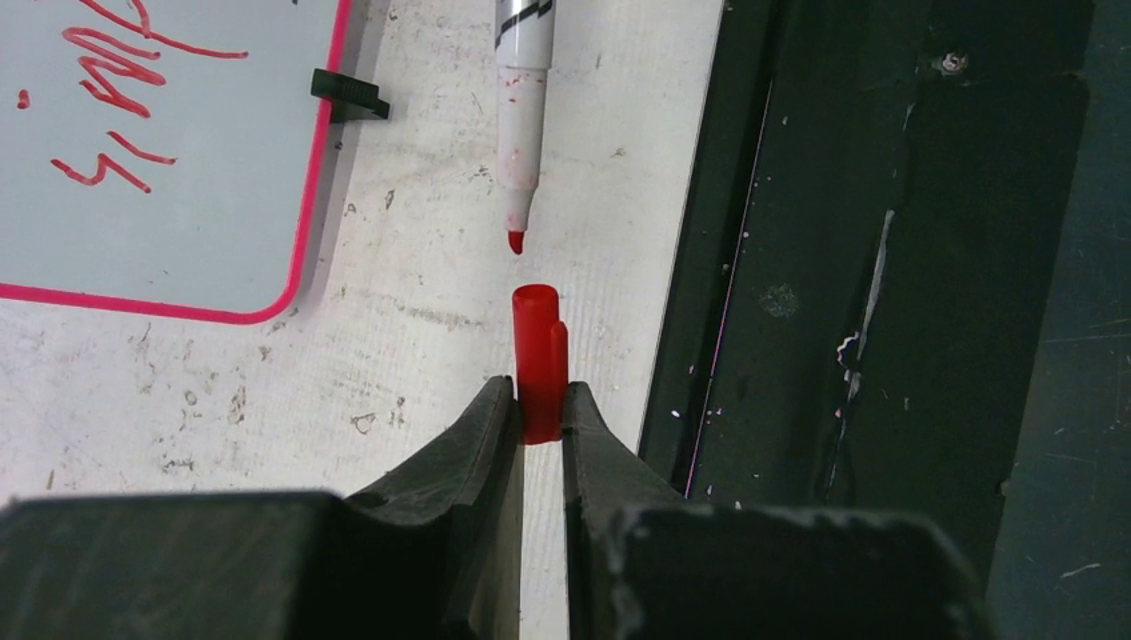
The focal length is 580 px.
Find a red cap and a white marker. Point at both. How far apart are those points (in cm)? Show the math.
Red cap: at (539, 330), depth ≈ 13.1 cm
White marker: at (524, 136), depth ≈ 10.1 cm
Gap in the image plane ≈ 3.4 cm
Depth gap = 13.1 − 10.1 = 3.0 cm
Distance = √(gap in the image plane² + depth gap²) = √(3.4² + 3.0²) = 4.5 cm
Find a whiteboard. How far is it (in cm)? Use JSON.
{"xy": [155, 87], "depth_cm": 25.2}
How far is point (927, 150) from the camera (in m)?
0.26
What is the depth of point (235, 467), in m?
0.33
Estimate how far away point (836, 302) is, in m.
0.27
